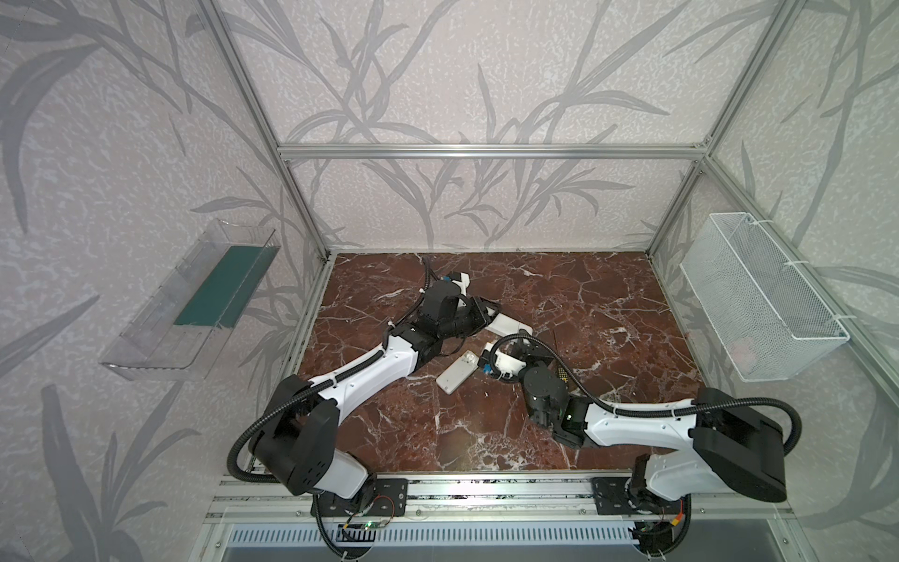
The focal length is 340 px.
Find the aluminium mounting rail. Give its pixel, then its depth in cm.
(232, 500), 76.7 cm
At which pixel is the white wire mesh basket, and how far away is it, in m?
(772, 324), 0.639 m
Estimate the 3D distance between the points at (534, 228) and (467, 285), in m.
0.521
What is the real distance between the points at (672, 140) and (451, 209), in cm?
68.4
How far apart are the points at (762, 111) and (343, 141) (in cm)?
106.2
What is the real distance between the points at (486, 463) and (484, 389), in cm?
18.1
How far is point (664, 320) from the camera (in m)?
1.070
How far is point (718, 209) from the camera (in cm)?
96.5
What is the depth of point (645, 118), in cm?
93.1
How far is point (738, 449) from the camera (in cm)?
43.4
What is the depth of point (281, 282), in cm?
103.9
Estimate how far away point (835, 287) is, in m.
0.654
